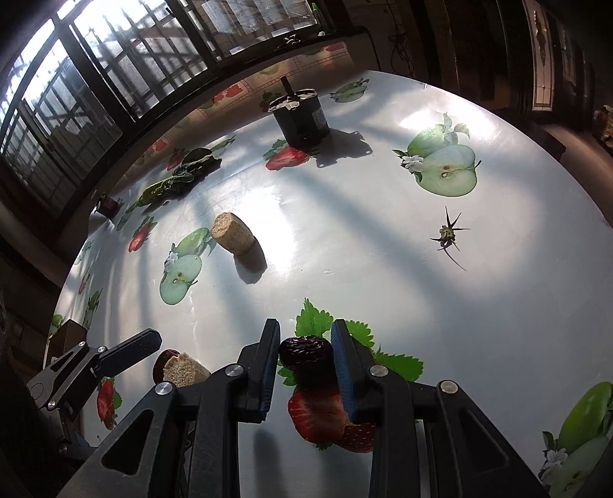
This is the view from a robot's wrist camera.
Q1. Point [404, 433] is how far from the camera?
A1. 0.048 meters

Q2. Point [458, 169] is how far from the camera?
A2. 0.148 meters

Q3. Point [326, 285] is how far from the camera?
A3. 0.149 meters

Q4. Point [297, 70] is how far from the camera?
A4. 0.382 meters

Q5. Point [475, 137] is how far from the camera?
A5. 0.137 meters

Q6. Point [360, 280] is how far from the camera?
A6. 0.142 meters

